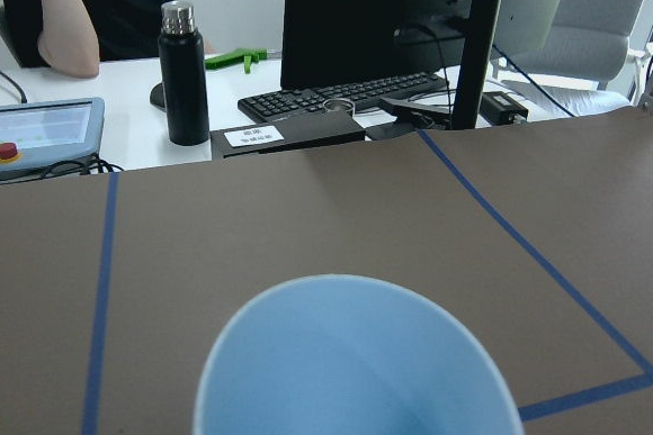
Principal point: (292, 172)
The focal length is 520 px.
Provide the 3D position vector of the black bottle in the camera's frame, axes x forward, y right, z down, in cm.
79.3, -17.0, -20.3
